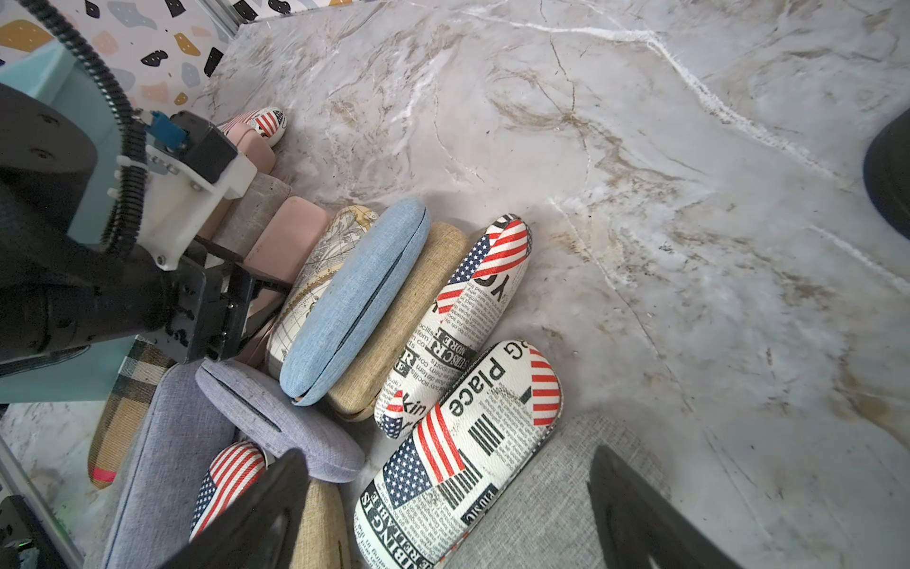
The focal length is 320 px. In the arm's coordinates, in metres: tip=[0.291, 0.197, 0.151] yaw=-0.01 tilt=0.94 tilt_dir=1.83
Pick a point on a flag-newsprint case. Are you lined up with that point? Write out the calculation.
Flag-newsprint case: pixel (458, 458)
Spot straight below the gripper: (512, 453)
Error right in the picture ≈ -0.031 m
Error up in the picture ≈ -0.003 m
Picture right, in the arm's axes = (cos(yaw), sin(yaw)) = (cos(-0.01), sin(-0.01)) = (1.000, -0.010)
Picture up, in the arm's axes = (-sin(yaw), cos(yaw)) = (0.010, 1.000)
Move = error right × picture right + error up × picture up = -0.031 × (1.000, -0.010) + (-0.003) × (0.010, 1.000) = (-0.031, -0.003) m
Goal = tip + move = (0.291, 0.197) + (-0.031, -0.003) = (0.260, 0.194) m
Length of the move = √((-0.031)² + (-0.003)²) = 0.031 m
Lined up (within 0.02 m)? 0.031 ≥ 0.02, so no
